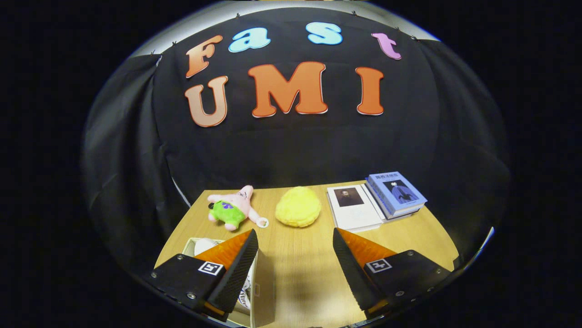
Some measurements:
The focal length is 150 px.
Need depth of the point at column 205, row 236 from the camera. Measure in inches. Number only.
17.2
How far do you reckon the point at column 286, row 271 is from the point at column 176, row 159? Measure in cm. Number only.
99.8
